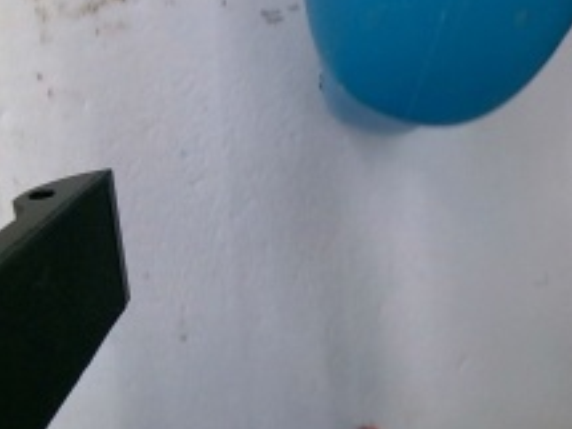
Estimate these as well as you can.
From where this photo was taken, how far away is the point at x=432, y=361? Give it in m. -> about 0.256 meters
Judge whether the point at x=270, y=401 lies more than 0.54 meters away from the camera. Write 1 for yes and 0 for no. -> 0
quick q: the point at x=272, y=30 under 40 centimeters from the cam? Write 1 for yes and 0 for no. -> 1
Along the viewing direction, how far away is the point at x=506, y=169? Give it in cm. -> about 24.3 centimeters
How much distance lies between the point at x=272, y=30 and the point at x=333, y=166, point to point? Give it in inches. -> about 2.5 inches
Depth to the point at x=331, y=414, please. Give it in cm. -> about 26.2 centimeters
